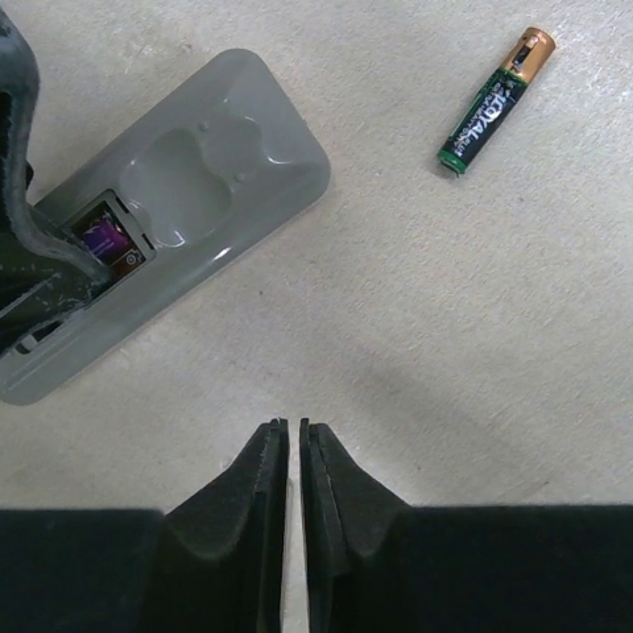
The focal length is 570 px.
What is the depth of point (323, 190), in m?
0.17
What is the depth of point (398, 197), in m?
0.18
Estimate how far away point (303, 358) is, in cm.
18.9
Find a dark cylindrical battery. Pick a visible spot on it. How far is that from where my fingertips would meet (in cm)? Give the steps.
Where the fingertips would meet: pixel (294, 426), depth: about 14.8 cm
Dark cylindrical battery: pixel (499, 95), depth: about 16.0 cm
Forward = object depth - fingertip depth = 16.0 - 14.8 = 1.2 cm
Right of the fingertips: about 5.7 cm
Down from the fingertips: about -9.0 cm
Distance = sqrt(forward^2 + right^2 + down^2) = sqrt(1.2^2 + 5.7^2 + (-9.0)^2) = 10.7 cm
